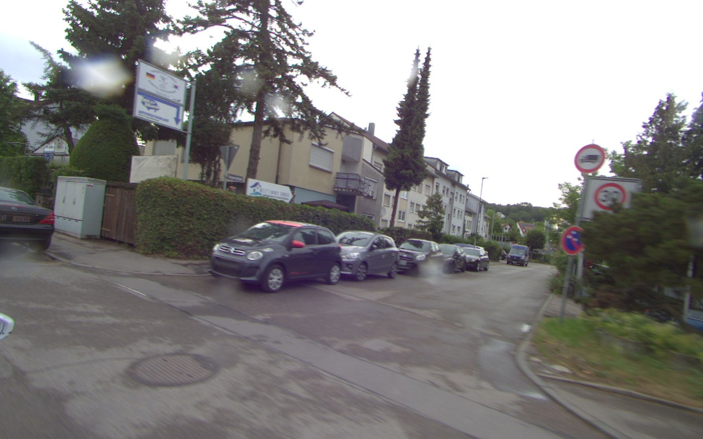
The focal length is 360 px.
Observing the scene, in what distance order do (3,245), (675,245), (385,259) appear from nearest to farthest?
(675,245) → (3,245) → (385,259)

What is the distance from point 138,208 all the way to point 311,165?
1212cm

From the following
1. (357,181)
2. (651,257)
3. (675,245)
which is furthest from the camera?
(357,181)

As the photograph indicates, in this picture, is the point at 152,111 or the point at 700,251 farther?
the point at 152,111

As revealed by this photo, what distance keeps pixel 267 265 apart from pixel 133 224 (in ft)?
16.5

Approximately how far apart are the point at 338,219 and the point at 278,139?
7813mm

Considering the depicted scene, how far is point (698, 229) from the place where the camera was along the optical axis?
514 cm

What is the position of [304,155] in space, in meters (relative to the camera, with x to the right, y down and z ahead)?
(-2.73, -3.97, 20.10)

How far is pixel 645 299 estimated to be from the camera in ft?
23.2

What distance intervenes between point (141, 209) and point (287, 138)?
36.3 ft

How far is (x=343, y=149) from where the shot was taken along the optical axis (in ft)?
76.5

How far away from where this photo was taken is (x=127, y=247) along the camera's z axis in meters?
9.70

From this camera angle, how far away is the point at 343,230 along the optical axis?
1493 cm

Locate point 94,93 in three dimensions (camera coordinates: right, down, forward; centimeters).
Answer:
(-1029, -521, 1437)

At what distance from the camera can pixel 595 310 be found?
653cm

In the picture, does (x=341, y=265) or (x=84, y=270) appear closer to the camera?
(x=84, y=270)

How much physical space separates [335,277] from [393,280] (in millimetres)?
2995

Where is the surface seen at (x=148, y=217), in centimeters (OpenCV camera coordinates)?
(-524, -29, 928)

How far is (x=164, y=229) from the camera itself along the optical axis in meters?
9.21

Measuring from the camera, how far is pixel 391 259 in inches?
495

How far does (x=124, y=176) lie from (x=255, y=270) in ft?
28.6

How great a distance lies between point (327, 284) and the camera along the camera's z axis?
30.4ft

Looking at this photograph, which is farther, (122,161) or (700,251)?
(122,161)
